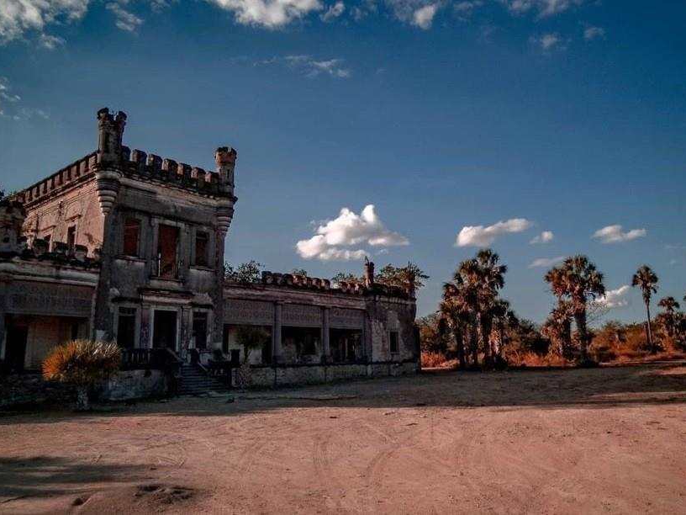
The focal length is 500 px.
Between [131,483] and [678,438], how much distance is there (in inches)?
391

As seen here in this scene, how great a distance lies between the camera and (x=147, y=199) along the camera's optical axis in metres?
22.4

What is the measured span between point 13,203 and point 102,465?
14.7 metres

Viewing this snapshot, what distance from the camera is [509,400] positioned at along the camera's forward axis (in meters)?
16.6

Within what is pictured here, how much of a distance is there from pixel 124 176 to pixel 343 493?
62.6ft

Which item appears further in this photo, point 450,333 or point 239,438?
point 450,333

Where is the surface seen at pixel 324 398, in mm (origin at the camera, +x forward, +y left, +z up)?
(17924, 663, -5097)

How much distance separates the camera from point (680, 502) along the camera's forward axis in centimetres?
607

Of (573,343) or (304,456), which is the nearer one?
(304,456)

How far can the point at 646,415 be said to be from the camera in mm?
12834

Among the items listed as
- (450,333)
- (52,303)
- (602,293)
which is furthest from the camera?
(450,333)

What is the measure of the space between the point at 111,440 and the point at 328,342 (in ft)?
68.3

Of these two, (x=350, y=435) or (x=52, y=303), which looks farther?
(x=52, y=303)

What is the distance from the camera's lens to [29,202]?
83.2ft

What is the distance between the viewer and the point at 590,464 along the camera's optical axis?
7962mm

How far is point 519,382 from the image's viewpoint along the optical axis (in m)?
23.8

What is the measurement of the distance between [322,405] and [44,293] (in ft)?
38.5

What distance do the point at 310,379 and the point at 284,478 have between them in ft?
65.8

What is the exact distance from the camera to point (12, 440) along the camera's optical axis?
390 inches

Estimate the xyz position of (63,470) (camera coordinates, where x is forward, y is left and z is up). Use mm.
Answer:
(7366, 4217, -3215)

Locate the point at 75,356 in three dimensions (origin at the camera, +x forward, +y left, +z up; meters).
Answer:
(14.80, 8.11, -2.99)

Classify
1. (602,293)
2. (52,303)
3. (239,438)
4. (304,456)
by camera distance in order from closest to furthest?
1. (304,456)
2. (239,438)
3. (52,303)
4. (602,293)

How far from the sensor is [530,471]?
300 inches
